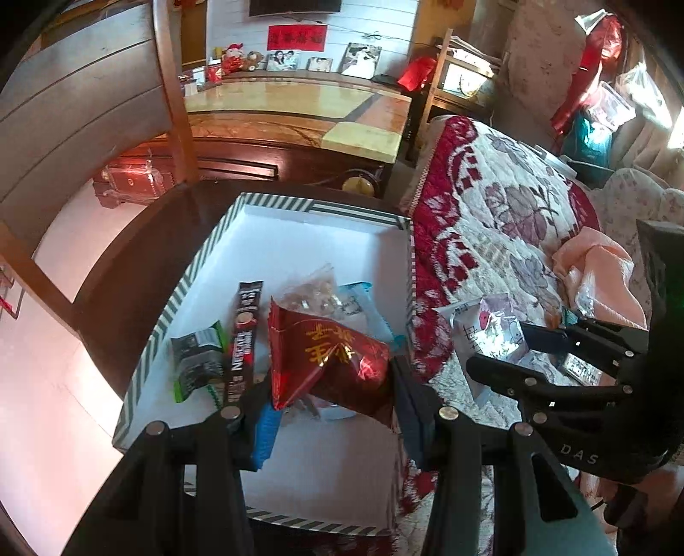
Q1. Let me know the depth of point (313, 166). (in m) Round it. Answer in a sentence.
A1. Looking through the camera, point (313, 166) is about 0.58 metres away.

Q2. Where in the image do you see the green-black packet, and how far from the camera (in m)?
A2. (199, 359), 0.19 metres

Q3. Point to the red foil packet.
A3. (334, 355)

Q4. Give me the direct distance from point (411, 328) to the light blue packet at (364, 304). (in m) Round it. Answer in a sentence.
A4. The light blue packet at (364, 304) lies at a distance from point (411, 328) of about 0.05 metres.

Q5. From the camera's point of view, which is nearer: point (396, 295) or point (290, 207)? Answer in a sentence.
A5. Between point (290, 207) and point (396, 295), the nearer to the camera turns out to be point (396, 295).

Q6. Can you see the black coffee stick?
A6. yep

